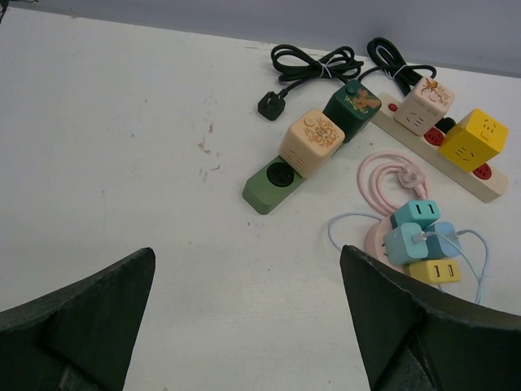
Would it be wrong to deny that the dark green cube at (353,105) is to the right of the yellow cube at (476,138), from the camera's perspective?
no
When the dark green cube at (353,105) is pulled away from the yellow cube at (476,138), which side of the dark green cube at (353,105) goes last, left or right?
right
